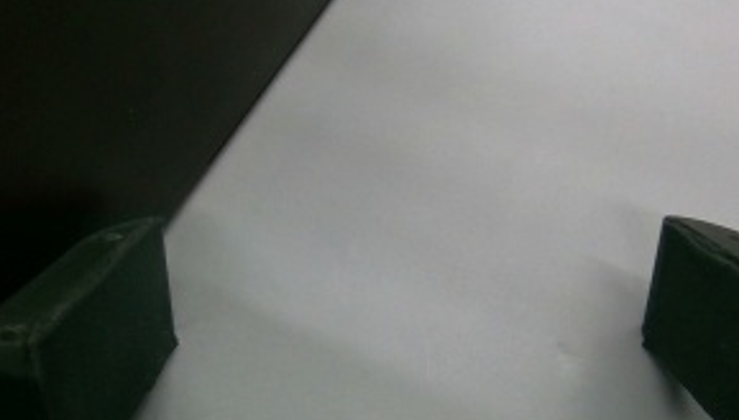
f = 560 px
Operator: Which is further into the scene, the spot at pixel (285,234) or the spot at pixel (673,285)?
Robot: spot at pixel (285,234)
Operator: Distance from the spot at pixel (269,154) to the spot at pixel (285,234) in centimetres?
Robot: 2.4
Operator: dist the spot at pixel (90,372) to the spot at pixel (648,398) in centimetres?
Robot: 10.3
